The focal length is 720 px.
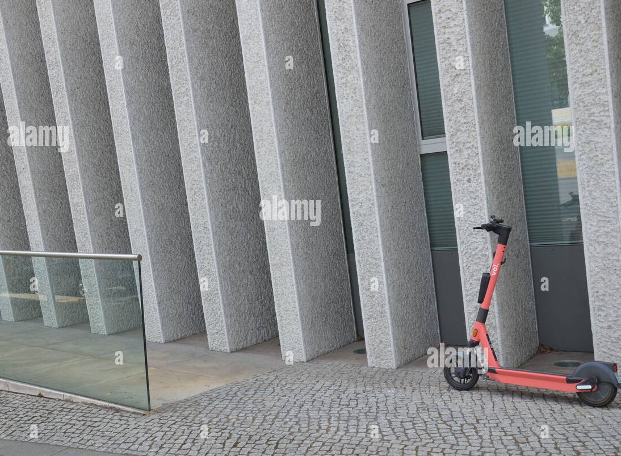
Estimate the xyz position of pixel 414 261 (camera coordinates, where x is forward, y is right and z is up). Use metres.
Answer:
(7.48, 1.08, -0.35)

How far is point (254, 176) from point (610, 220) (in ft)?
15.3

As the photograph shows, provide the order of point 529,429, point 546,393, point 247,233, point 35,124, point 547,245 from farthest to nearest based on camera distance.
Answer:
point 35,124 > point 247,233 > point 547,245 > point 546,393 > point 529,429

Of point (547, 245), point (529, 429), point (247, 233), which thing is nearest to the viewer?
point (529, 429)

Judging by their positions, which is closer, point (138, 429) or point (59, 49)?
point (138, 429)

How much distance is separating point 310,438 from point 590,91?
344 cm

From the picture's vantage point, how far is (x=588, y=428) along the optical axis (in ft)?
15.9

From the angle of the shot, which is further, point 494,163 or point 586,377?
point 494,163

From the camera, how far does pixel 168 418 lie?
5968 mm

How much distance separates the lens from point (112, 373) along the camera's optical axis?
6361mm

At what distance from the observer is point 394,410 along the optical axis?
5.62 metres

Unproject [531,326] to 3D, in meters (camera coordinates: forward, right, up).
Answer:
(7.04, 2.15, -0.96)

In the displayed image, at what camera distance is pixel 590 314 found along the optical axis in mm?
6514

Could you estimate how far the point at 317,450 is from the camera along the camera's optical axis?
16.2ft

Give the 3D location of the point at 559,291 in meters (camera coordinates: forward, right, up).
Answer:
(7.01, 2.41, -0.61)

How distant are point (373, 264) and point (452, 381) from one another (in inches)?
61.9

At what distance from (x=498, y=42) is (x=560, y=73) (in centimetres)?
64

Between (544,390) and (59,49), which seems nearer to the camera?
(544,390)

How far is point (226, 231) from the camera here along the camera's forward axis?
345 inches

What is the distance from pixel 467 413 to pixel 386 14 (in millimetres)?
4042

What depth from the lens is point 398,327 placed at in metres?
7.23

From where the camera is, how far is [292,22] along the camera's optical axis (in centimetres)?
797

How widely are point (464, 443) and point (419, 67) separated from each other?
4.14 m
